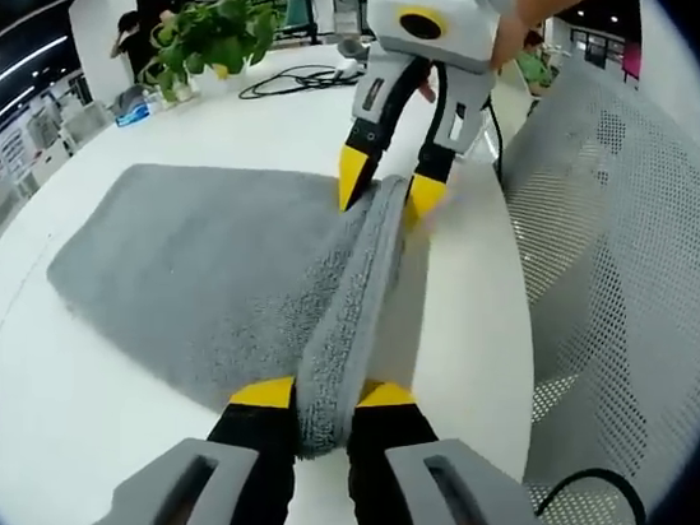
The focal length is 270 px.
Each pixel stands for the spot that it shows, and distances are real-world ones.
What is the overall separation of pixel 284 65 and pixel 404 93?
0.81m

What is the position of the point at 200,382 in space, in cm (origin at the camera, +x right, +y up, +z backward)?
(-7.6, -6.3, -11.4)

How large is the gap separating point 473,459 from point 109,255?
0.27 metres

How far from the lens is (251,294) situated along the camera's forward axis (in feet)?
0.48

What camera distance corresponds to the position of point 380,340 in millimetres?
140

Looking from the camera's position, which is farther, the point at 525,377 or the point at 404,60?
the point at 404,60

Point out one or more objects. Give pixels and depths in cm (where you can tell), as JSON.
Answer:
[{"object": "person", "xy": [157, 17]}, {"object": "white table", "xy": [49, 393]}, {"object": "black cable", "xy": [297, 78]}, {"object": "potted plant", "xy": [217, 33]}, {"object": "towel", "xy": [202, 265], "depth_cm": 15.9}]

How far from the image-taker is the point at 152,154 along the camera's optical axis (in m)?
0.33

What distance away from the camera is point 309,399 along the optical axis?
0.09 meters

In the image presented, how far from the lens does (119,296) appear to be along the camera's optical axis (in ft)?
0.47

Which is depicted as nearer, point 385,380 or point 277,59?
point 385,380

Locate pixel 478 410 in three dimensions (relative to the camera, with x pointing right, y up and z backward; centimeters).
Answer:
(6.6, -7.5, -11.0)

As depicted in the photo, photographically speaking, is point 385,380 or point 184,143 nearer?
point 385,380

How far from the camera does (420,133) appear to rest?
30.7 cm

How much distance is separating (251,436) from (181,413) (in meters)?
0.08

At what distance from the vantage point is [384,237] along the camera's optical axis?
0.14m

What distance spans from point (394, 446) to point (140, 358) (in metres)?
0.15

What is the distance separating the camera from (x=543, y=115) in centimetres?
18.1
